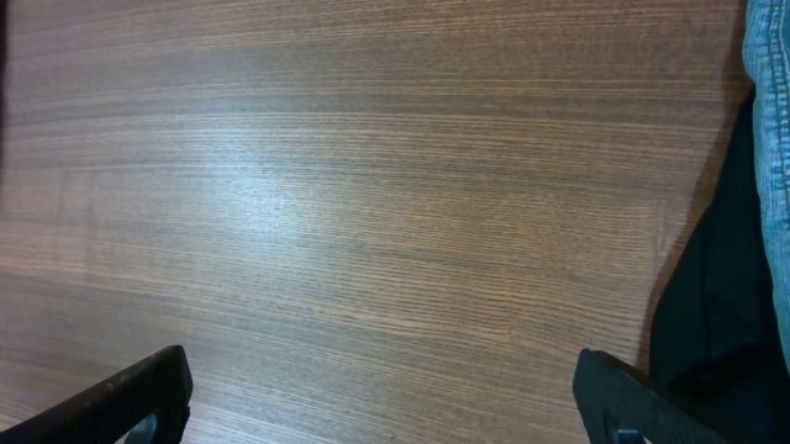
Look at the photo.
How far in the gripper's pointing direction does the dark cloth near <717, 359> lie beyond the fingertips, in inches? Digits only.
3.5
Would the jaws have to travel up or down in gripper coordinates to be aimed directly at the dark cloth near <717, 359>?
down
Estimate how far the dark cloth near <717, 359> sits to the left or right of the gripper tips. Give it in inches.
6.7 right
